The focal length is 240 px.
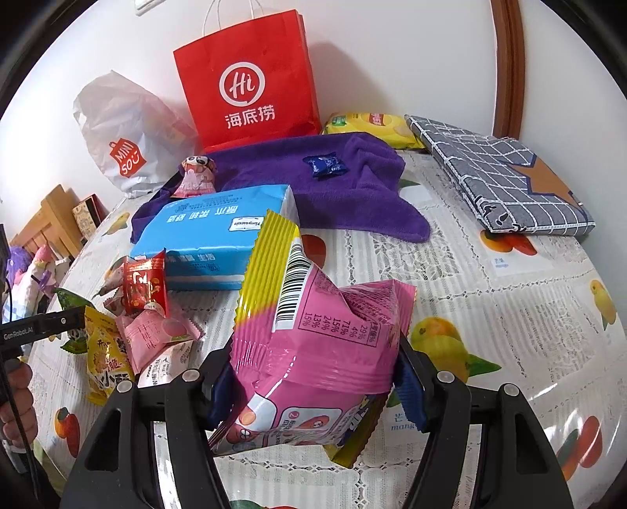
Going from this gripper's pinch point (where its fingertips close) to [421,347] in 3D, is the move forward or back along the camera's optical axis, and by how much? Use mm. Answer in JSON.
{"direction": "forward", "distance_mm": 22}

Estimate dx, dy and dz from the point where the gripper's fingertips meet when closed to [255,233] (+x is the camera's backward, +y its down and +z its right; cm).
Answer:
(-3.9, -6.0, -4.7)

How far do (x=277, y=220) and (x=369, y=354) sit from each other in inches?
2.45

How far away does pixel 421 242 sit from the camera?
0.219 metres

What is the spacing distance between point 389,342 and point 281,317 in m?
0.040

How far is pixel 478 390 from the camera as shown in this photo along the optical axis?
0.064m

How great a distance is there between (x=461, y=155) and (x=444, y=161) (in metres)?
0.042

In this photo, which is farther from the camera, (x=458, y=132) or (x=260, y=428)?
(x=458, y=132)

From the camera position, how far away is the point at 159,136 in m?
0.338

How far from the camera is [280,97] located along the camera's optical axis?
320 millimetres

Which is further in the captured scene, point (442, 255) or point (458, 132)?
point (458, 132)

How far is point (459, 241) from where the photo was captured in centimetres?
21.1

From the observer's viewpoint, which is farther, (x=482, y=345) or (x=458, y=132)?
(x=458, y=132)

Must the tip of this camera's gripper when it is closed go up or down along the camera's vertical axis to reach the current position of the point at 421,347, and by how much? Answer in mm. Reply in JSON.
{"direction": "down", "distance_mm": 20}

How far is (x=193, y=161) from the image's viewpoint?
30.5 centimetres

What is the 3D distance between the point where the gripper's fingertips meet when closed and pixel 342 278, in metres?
0.081

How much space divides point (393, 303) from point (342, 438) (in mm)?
63

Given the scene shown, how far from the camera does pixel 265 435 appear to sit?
6.7 centimetres

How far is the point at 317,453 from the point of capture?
0.362 ft

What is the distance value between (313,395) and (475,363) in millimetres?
133

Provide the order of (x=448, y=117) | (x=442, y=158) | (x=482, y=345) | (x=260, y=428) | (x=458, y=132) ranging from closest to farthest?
(x=260, y=428) → (x=482, y=345) → (x=442, y=158) → (x=458, y=132) → (x=448, y=117)

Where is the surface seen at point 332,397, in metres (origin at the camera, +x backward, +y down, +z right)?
(-0.070, 0.042, 0.004)

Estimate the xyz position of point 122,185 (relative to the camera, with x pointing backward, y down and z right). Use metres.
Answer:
(-0.393, -0.187, -0.449)

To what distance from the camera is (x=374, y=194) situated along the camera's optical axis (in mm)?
217

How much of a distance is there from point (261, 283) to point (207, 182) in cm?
31.1

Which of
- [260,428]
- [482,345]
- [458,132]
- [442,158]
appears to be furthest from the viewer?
[458,132]

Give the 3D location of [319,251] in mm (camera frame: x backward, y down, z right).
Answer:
(-228, -15, 1)
